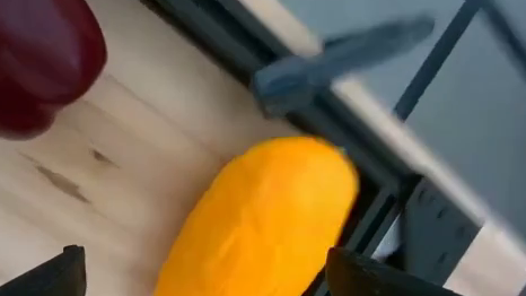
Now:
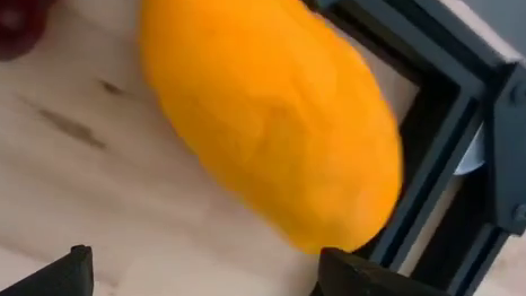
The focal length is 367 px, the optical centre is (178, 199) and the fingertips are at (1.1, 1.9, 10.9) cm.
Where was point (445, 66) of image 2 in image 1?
[370, 169]
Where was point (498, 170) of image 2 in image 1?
[410, 252]
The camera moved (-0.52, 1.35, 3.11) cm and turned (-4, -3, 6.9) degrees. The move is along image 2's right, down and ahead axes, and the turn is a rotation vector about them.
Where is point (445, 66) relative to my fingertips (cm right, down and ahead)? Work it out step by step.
Same point in image 1: (370, 169)
Lens distortion: small
With the camera's turn undone = (370, 169) rotated by (4, 3, -6.9) degrees = (391, 117)
Shift in x = 391 - 445 = -54 px
Pixels from centre = 391 - 178 = 213 px
Depth = (focal length × move right - pixels from centre × move ahead) / shift = (367 × (-0.52) - 213 × 3.11) / (-54) = (-190.84 - 662.43) / (-54) = -853.27 / (-54) = 15.8 cm
Right of the camera = (x - centre x) × depth / focal length = (445 - 178) × 15.8 / 367 = 11.5 cm
Down from the camera = (y - centre y) × depth / focal length = (66 - 199) × 15.8 / 367 = -5.7 cm
From the fingertips = (right, down, depth) - fingertips = (11.5, -5.7, 15.8) - (1.1, 1.9, 10.9) = (10.4, -7.6, 4.9) cm
Would closing now pinch that exact spot? no
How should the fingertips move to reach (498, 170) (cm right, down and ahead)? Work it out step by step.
Same point in image 1: (410, 252)
Lens distortion: small
With the camera's turn undone = (410, 252) rotated by (4, 3, -6.9) degrees = (440, 197)
Shift in x = 440 - 498 = -58 px
Pixels from centre = 440 - 178 = 262 px
Depth = (focal length × move right - pixels from centre × move ahead) / shift = (367 × (-0.52) - 262 × 3.11) / (-58) = (-190.84 - 814.82) / (-58) = -1005.66 / (-58) = 17.3 cm
Right of the camera ≈ 15.3 cm
Down from the camera ≈ -1.4 cm
From the fingertips = (right, down, depth) - fingertips = (15.3, -1.4, 17.3) - (1.1, 1.9, 10.9) = (14.2, -3.3, 6.4) cm
Would closing now pinch that exact spot? no
